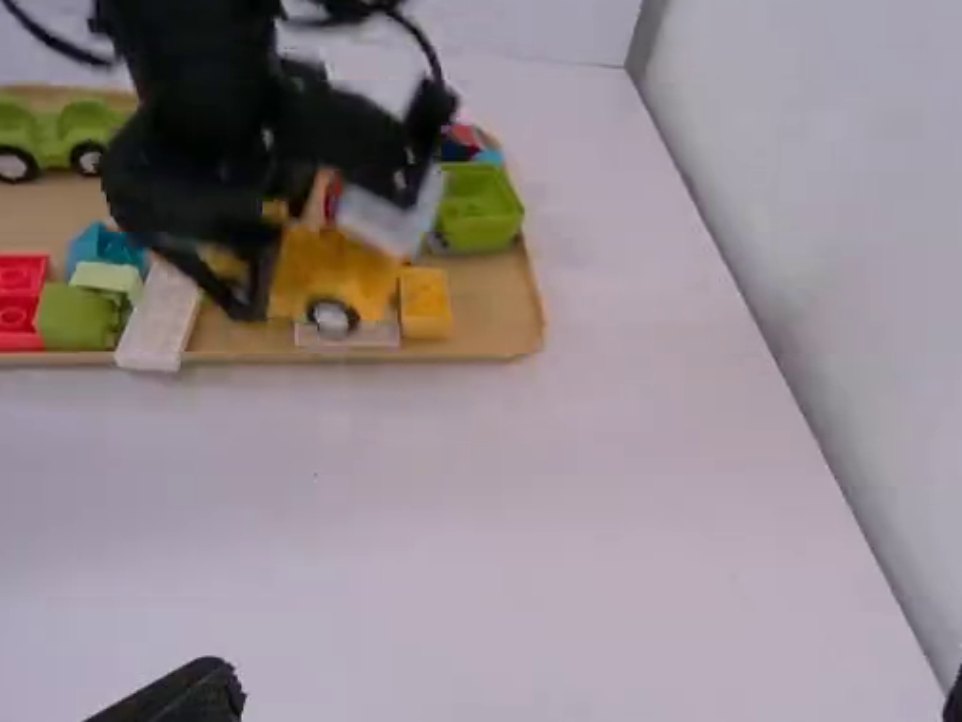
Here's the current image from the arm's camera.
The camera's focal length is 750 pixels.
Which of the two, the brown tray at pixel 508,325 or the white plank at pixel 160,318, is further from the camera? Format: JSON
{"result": "brown tray"}
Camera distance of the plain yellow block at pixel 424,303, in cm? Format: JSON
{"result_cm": 49.7}
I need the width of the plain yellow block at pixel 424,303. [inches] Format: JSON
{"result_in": 1.4}
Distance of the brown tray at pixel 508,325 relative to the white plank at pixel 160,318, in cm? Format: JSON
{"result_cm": 21.9}
